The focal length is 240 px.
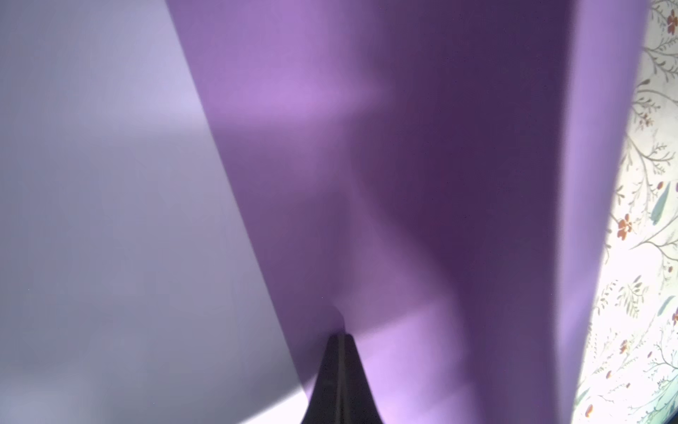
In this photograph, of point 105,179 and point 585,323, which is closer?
point 105,179

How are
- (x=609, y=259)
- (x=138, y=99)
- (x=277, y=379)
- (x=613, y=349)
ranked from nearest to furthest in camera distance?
(x=138, y=99), (x=277, y=379), (x=609, y=259), (x=613, y=349)

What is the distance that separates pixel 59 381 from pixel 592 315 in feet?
0.937

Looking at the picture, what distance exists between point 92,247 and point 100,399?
0.045 meters

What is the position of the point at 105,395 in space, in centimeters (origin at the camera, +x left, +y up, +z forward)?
(7.1, -5.2, 7.2)

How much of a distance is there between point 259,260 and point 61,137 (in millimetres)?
58

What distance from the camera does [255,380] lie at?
0.289 ft

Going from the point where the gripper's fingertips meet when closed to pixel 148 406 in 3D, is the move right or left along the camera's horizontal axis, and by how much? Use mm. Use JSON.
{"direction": "left", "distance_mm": 62}

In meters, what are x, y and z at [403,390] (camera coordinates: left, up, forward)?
(-0.032, -0.082, 0.115)

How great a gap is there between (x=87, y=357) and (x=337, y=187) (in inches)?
3.50

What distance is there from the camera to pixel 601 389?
0.195 metres

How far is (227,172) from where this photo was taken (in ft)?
0.241

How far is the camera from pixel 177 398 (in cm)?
7.9

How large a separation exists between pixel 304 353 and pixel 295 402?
0.066 ft

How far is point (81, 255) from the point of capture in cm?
6.4

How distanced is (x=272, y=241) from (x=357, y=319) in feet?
0.160

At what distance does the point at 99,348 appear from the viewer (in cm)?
6.9

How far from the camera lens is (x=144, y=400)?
0.249 feet

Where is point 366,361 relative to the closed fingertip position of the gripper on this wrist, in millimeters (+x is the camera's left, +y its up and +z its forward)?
(-12, -12, 9)

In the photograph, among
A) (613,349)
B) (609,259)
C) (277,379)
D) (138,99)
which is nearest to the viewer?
(138,99)

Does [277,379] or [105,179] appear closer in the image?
[105,179]

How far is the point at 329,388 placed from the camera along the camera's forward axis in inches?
2.64

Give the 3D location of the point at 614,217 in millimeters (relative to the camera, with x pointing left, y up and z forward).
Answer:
(-191, -4, 163)

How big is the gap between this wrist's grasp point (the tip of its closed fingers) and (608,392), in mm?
270

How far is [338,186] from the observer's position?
0.286ft

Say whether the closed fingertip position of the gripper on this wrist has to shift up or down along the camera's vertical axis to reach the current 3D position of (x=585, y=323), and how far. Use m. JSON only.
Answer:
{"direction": "down", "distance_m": 0.025}

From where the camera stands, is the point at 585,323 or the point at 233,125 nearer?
the point at 233,125
